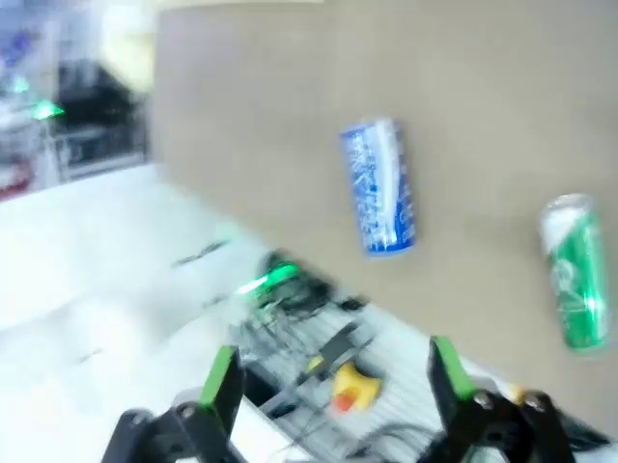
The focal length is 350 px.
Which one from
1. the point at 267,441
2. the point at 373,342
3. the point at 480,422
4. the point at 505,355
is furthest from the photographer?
the point at 267,441

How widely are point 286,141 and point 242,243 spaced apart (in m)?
0.325

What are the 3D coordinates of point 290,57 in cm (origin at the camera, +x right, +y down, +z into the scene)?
(-2.7, -21.4, 37.1)

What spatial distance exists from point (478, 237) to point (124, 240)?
4.748ft

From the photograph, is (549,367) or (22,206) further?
(22,206)

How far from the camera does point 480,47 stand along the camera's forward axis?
0.798ft

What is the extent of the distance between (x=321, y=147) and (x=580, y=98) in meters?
0.278

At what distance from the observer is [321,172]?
0.406 m

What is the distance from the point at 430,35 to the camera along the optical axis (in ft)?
0.874

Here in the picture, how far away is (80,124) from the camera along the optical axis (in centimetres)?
201.0

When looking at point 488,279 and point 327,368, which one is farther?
point 327,368

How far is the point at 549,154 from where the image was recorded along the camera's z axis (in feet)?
0.785

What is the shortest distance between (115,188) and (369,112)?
137.1 cm

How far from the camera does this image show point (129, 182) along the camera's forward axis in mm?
1423

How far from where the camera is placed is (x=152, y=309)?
0.563m

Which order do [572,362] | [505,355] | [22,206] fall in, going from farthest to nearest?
[22,206], [505,355], [572,362]

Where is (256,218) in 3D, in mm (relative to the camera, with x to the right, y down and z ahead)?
(-85, -32, 517)

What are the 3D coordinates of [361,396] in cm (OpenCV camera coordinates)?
(8.9, 29.1, 60.1)

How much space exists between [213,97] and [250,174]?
0.134m

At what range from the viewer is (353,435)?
729mm

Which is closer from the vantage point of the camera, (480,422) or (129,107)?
(480,422)

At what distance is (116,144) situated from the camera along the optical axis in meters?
2.291

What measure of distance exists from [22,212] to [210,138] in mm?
1157
